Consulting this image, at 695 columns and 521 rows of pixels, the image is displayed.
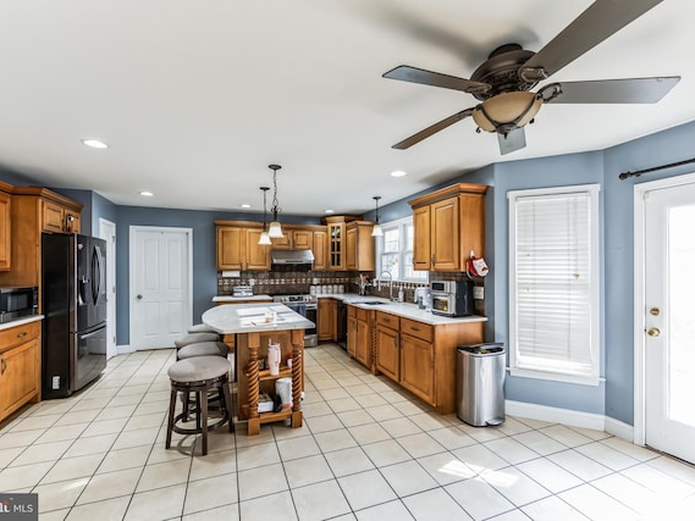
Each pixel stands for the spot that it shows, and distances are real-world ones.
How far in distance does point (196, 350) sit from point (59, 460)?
3.72 ft

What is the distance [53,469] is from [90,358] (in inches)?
73.0

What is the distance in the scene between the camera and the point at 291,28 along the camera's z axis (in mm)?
1438

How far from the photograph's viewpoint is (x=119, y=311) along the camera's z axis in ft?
17.5

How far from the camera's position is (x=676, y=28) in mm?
1461

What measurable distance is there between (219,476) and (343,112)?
2.55 m

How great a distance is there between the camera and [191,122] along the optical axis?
7.77ft

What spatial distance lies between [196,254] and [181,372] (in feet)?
12.2

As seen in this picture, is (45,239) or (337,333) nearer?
(45,239)

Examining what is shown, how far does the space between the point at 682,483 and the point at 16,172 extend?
625 centimetres

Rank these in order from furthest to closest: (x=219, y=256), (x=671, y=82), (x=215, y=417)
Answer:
(x=219, y=256) → (x=215, y=417) → (x=671, y=82)

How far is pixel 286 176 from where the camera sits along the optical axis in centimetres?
375

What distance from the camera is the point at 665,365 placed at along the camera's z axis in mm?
2553

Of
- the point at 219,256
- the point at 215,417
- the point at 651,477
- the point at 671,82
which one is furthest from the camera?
the point at 219,256

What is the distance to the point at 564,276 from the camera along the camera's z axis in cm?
308

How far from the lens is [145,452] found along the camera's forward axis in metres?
2.54

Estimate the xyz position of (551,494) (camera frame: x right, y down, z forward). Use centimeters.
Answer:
(125, 144, 210)

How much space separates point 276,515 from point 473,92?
7.92 feet

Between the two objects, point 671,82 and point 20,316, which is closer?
point 671,82

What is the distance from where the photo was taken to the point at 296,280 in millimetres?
6452

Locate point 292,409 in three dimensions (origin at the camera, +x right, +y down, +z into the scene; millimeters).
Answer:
(-483, 1310, 2975)

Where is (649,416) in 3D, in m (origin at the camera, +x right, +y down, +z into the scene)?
(2.32, 1.21, 2.64)

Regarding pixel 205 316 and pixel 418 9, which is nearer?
pixel 418 9
